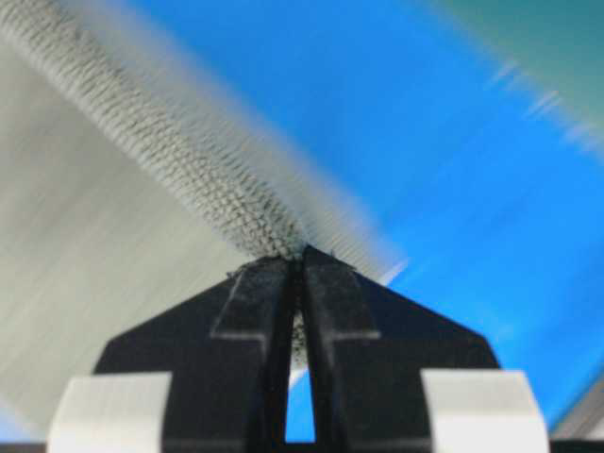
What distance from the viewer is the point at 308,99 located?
0.384 m

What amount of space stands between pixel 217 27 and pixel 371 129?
0.115 metres

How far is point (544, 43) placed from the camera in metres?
0.400

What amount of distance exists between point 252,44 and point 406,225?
149 mm

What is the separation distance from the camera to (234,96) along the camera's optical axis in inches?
15.04

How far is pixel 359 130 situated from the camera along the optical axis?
0.386 meters

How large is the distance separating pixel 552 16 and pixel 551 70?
3.5cm

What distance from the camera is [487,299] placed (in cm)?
38.8

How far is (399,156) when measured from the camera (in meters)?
0.388

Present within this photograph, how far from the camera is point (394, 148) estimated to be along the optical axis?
1.272 ft

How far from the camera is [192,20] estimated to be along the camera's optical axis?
38.4 cm

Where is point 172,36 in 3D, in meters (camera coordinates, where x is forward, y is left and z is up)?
(0.382, 0.079, 0.124)

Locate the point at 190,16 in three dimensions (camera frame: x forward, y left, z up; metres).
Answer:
(0.384, 0.068, 0.137)

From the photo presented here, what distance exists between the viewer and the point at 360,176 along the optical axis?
385mm

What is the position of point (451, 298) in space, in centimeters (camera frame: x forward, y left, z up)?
(38.6, -9.6, -4.0)

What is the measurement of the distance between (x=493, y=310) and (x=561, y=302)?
0.148 feet

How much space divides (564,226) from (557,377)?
0.096 m

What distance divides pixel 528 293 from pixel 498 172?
8.0 centimetres
